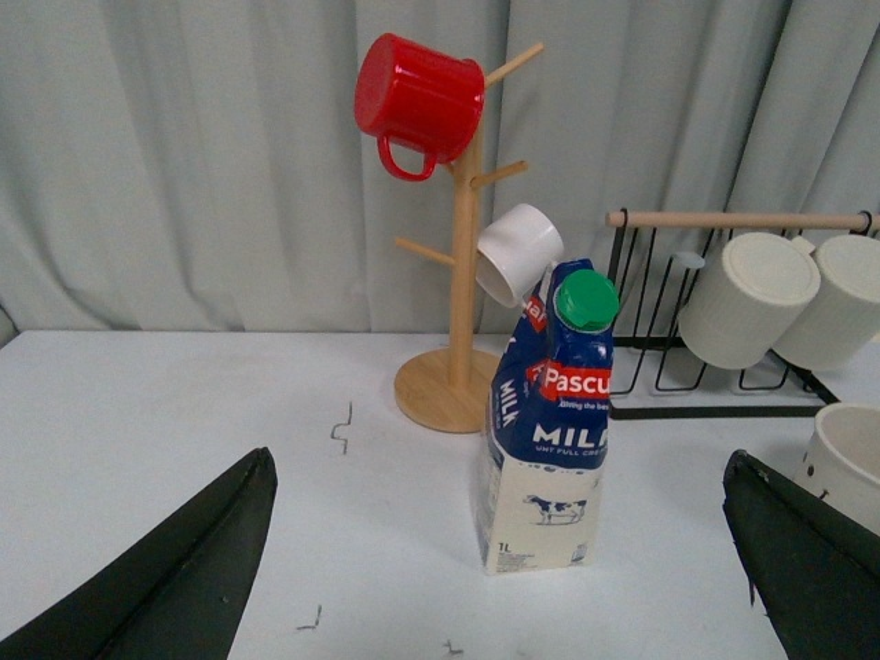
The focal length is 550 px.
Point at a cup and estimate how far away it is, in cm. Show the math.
Location: (420, 96)
Endpoints: (393, 174), (434, 51)
Apparent size = √((434 − 393)² + (174 − 51)²) = 130 px
Physical size ≈ 8.4 cm
Depth = focal length × physical size ÷ apparent size = 550 × 8.4 ÷ 130 = 35.5 cm
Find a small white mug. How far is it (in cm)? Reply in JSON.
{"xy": [520, 244], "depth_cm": 46.7}
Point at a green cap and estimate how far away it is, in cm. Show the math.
Location: (587, 305)
Endpoints: (556, 300), (618, 300)
Apparent size = 618 − 556 = 62 px
Physical size ≈ 3.2 cm
Depth = focal length × physical size ÷ apparent size = 550 × 3.2 ÷ 62 = 28.4 cm
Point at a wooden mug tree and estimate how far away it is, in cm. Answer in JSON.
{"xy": [442, 388], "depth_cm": 52.7}
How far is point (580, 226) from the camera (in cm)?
54.9
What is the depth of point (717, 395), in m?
0.541
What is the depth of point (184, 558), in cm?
7.1
